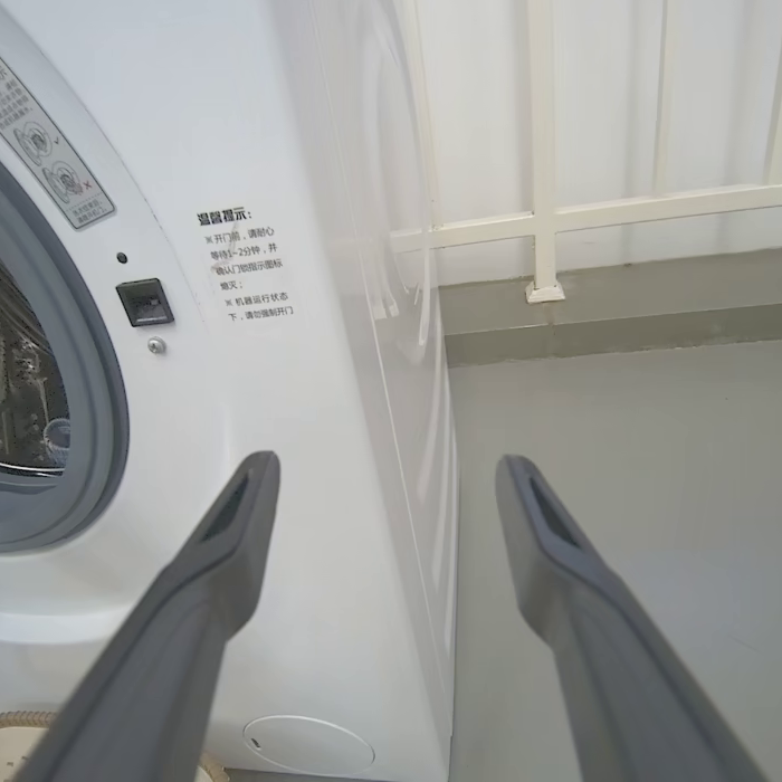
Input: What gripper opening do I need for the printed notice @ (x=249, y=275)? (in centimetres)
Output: 3.2 centimetres.
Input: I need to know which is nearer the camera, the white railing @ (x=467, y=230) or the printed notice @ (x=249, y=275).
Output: The printed notice.
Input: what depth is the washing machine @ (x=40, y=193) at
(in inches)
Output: 9.0 inches.
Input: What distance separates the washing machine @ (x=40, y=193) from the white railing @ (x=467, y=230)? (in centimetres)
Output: 81.1 centimetres.
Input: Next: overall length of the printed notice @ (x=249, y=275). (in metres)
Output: 0.046 metres.
